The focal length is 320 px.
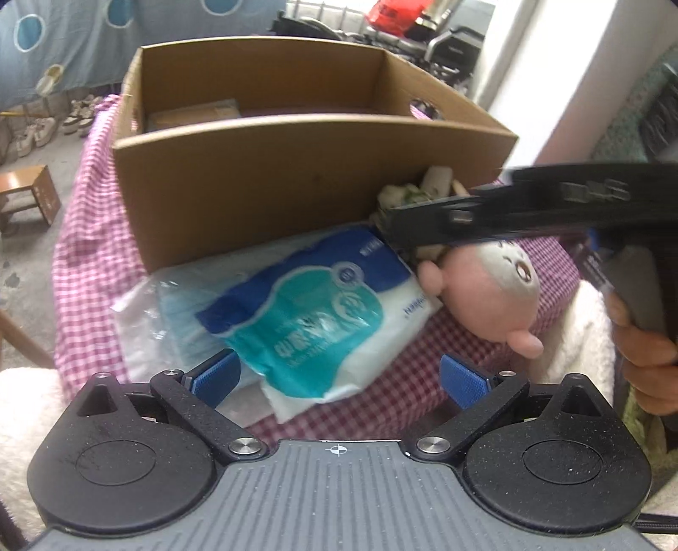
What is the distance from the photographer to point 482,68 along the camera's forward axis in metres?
0.93

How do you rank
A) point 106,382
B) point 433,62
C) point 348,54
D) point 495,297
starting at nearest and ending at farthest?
point 106,382
point 495,297
point 348,54
point 433,62

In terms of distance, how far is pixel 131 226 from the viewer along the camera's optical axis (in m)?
0.16

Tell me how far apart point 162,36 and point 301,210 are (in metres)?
1.63

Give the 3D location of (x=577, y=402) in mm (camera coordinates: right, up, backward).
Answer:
(71, -37, -70)

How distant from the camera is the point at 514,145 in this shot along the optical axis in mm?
283

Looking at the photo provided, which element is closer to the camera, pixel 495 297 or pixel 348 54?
pixel 495 297

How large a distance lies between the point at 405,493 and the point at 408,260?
18.8 centimetres

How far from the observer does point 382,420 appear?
191mm

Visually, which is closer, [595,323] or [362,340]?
[362,340]

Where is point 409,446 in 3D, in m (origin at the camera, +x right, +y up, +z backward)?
(0.015, -0.037, -0.063)

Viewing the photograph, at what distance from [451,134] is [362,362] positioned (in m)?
0.19

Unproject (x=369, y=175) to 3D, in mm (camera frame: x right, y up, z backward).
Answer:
(22, 77, -229)

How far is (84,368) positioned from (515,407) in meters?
0.23

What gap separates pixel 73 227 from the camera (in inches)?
7.73

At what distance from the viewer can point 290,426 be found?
175 mm

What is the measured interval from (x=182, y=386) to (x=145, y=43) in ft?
5.77

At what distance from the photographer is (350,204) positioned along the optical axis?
24.7cm

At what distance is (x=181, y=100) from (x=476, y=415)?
1.456 ft

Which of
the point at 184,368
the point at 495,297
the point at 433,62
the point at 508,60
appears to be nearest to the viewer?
the point at 184,368

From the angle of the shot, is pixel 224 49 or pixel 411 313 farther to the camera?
pixel 224 49

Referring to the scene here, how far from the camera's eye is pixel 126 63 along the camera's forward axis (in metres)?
1.03

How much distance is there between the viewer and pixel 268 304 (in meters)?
0.18
